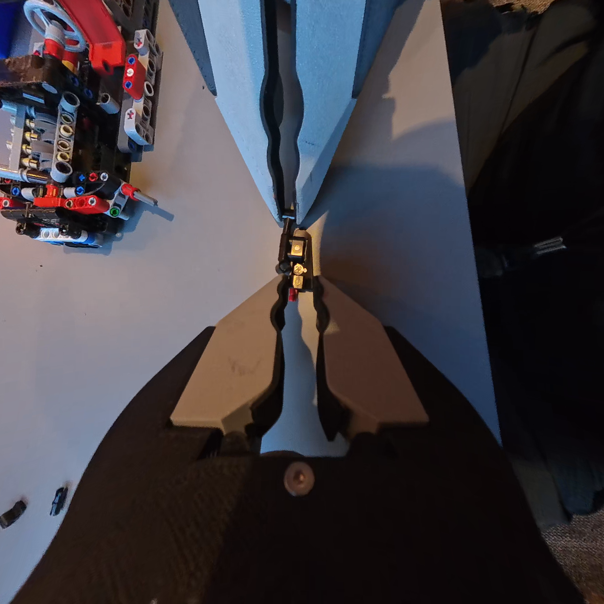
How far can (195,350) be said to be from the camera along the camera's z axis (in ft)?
0.28

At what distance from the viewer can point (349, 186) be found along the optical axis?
0.512 ft

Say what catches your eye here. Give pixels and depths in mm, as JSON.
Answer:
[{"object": "small black sub-assembly", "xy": [295, 258], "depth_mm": 151}, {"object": "pale grey table", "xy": [98, 327], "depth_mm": 176}]

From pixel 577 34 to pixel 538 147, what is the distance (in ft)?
0.49

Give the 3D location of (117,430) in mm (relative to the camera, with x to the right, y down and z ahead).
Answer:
(-45, 31, 62)

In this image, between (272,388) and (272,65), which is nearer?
(272,388)

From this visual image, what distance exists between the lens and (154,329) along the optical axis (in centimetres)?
17.0

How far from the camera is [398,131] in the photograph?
0.503 feet

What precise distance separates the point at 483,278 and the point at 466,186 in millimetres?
98

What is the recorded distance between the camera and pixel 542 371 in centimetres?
19.5

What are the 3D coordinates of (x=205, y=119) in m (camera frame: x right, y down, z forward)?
(-0.066, -0.125, 0.174)

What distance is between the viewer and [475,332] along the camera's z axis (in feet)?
0.46

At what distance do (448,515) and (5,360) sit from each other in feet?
0.92

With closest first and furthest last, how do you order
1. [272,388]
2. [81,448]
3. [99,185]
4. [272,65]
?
[272,388] → [272,65] → [99,185] → [81,448]

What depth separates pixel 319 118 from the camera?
0.11 m

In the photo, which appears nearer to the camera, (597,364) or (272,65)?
(272,65)

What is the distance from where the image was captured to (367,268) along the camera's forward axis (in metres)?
0.15

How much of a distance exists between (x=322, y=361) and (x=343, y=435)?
0.072 ft
